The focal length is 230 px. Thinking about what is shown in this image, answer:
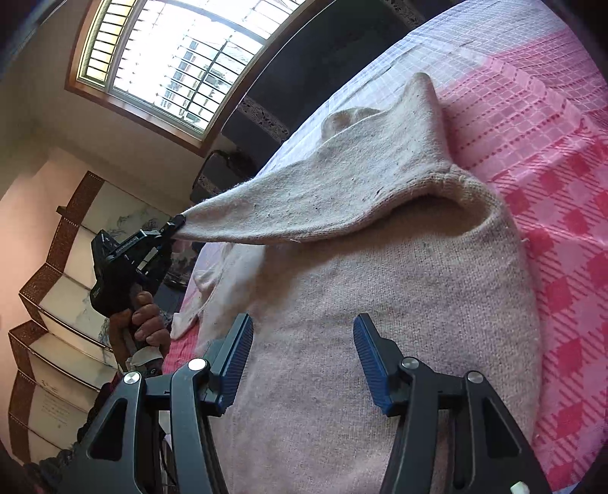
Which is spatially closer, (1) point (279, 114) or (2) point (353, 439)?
(2) point (353, 439)

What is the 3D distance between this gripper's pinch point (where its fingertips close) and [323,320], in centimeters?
1.3

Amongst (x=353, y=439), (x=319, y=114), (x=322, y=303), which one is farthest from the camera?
(x=319, y=114)

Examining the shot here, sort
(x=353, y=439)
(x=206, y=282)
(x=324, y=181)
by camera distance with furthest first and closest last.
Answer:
(x=206, y=282), (x=324, y=181), (x=353, y=439)

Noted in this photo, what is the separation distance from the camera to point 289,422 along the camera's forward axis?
0.373ft

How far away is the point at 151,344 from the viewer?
214 millimetres

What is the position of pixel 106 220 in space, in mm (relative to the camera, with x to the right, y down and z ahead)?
(-1753, -359, 1525)

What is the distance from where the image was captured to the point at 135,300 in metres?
0.23

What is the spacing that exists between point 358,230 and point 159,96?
210.3cm

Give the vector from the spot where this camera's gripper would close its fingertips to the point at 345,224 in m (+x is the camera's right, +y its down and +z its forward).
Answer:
(0.025, -0.059, 0.011)

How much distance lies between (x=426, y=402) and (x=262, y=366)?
13.2cm

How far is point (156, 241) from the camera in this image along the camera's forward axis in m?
0.26

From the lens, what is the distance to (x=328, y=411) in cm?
9.9

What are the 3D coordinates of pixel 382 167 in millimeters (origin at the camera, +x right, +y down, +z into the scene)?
(50, -59, 134)

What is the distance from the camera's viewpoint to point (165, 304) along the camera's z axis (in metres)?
1.44

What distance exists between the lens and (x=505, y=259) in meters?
0.06

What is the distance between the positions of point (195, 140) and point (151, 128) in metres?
0.40

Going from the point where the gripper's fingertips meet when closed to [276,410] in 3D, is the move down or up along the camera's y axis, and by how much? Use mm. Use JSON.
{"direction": "down", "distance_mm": 58}

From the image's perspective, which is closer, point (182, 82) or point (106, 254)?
point (106, 254)

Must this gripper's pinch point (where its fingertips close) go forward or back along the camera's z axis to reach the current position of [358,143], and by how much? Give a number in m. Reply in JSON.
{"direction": "forward", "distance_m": 0.037}

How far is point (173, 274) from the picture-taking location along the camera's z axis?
6.059 feet

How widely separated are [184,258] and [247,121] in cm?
132.7

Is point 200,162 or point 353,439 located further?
point 200,162

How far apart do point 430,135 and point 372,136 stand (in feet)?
0.21

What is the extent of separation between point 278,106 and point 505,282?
1.30 metres

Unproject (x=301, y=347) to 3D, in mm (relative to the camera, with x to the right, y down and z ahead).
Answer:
(-1, 54, 139)

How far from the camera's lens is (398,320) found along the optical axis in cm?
9.7
